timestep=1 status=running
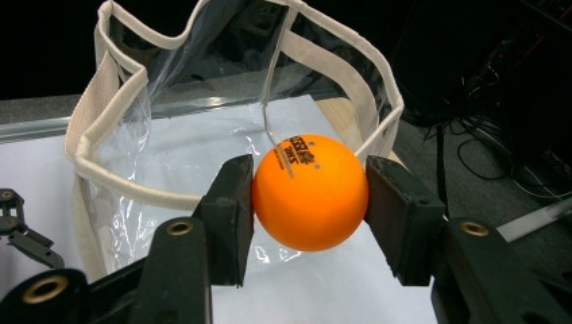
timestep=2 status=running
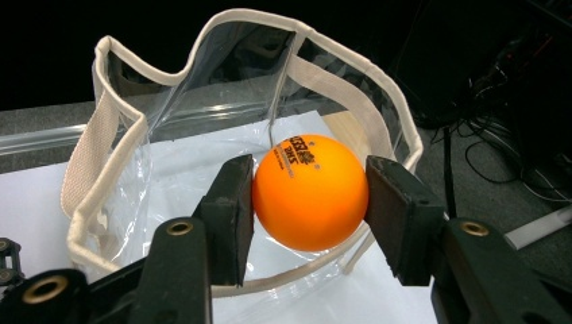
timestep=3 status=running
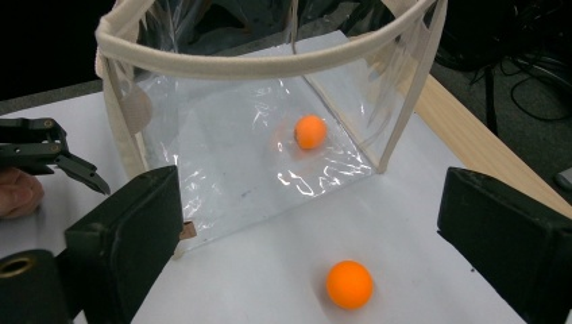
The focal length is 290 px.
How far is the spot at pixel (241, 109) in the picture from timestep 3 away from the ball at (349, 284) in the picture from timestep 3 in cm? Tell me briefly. About 25.1 centimetres apart.
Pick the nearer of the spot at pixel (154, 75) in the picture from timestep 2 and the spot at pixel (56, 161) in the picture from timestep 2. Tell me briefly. The spot at pixel (154, 75) in the picture from timestep 2 is closer.
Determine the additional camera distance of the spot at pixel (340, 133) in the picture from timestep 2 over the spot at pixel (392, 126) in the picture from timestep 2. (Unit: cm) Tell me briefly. It's 25.7 centimetres deeper.
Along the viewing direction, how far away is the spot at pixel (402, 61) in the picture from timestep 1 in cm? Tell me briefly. Around 154.5 centimetres.
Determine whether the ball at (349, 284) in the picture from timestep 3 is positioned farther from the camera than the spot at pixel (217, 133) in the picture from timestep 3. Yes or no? no
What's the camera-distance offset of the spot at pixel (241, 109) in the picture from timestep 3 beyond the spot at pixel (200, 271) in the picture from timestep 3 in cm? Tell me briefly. By about 11.4 centimetres.
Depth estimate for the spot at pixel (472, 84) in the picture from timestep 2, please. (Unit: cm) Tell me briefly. Depth: 147.2 centimetres.
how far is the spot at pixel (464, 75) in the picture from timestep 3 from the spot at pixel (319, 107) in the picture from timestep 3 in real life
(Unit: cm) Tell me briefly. roughly 134.9 centimetres
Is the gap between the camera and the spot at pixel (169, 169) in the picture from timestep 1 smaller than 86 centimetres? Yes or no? yes
